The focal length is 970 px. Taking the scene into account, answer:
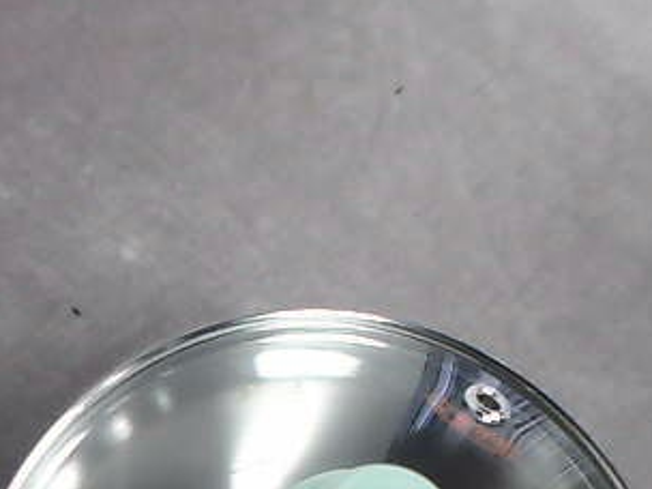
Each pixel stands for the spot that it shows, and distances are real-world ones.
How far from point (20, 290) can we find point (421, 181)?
0.665 ft

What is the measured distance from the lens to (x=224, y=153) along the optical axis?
1.610 feet

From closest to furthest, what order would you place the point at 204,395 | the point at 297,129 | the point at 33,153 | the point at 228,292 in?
the point at 204,395 < the point at 228,292 < the point at 33,153 < the point at 297,129

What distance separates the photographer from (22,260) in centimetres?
42.9

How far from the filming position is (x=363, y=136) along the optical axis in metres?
0.517

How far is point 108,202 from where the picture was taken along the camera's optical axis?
0.458m

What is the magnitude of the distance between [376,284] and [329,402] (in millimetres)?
217

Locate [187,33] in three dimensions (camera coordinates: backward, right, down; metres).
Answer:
(-0.539, -0.073, -0.113)

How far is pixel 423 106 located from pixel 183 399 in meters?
0.339

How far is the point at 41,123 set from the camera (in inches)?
18.90

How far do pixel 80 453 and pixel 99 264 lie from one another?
22.3cm

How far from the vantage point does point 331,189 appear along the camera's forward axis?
0.488 meters

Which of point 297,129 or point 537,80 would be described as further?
point 537,80

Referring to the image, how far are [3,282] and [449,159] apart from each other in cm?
23.1

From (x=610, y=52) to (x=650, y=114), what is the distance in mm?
54

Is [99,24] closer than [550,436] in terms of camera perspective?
No

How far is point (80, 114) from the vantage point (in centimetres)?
48.8

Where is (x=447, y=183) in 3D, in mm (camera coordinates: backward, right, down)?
(-506, 63, -32)

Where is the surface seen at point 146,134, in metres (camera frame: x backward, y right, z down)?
(-0.489, -0.087, -0.053)

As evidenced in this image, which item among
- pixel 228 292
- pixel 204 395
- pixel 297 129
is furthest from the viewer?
pixel 297 129

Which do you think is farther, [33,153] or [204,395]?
[33,153]

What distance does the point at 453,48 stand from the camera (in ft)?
1.889

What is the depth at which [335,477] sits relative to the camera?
192 mm
